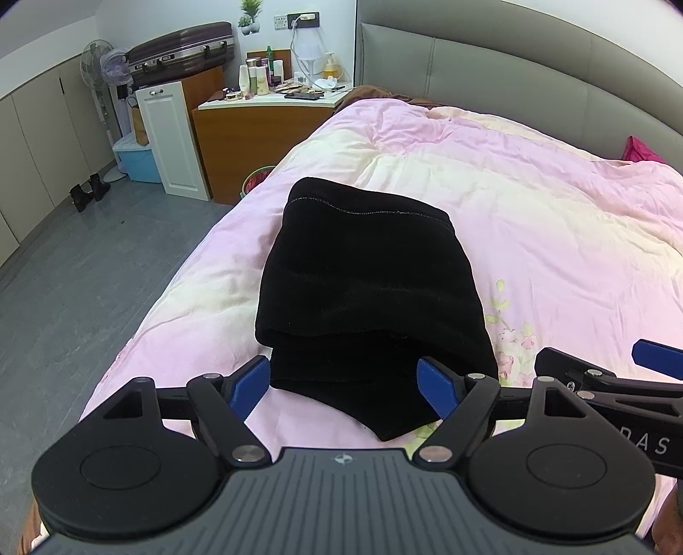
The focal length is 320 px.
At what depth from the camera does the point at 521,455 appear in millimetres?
54

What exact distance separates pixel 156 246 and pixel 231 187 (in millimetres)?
483

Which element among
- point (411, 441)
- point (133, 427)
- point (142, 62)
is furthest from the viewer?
point (142, 62)

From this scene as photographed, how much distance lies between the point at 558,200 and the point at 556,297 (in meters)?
0.23

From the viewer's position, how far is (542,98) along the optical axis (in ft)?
2.67

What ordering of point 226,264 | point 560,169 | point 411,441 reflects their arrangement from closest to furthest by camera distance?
point 411,441 → point 226,264 → point 560,169

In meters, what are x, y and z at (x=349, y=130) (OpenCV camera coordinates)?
(0.013, -0.293, 0.556)

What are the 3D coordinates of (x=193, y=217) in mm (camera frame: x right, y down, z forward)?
(-788, -363, 1535)

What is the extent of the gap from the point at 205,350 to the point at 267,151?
1.23 m

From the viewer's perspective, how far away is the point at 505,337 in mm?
283

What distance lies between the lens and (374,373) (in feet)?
0.75

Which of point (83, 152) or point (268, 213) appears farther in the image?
point (83, 152)

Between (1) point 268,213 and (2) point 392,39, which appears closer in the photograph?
(1) point 268,213

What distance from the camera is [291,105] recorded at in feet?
3.60

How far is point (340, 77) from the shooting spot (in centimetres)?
126.5

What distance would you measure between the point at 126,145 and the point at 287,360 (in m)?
2.33

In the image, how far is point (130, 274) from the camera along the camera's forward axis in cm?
127.0

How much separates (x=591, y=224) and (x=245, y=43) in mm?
1806

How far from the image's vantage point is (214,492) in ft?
0.16

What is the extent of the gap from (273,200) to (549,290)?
1.183 feet

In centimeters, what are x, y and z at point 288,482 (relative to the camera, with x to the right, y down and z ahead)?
(-1.0, 3.7, 5.2)

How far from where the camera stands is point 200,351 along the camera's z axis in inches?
10.02

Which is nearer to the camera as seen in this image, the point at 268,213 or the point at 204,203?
the point at 268,213
